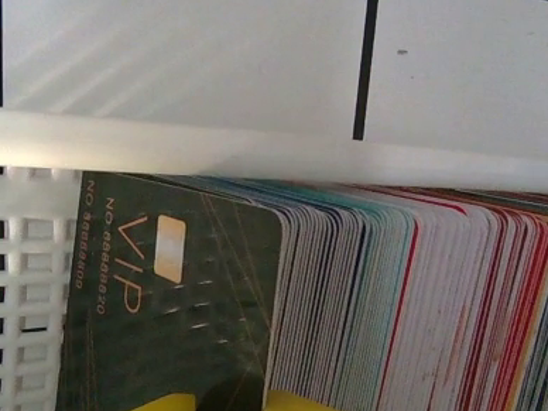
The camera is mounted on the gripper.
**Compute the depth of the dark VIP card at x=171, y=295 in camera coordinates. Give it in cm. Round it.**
10 cm

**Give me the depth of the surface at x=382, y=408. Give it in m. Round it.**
0.11 m

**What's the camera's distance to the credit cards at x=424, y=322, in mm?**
111 mm

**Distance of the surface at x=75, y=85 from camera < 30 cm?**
yes

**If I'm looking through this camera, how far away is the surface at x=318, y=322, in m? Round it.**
0.09 m

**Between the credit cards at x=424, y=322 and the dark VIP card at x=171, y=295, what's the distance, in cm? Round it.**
5 cm

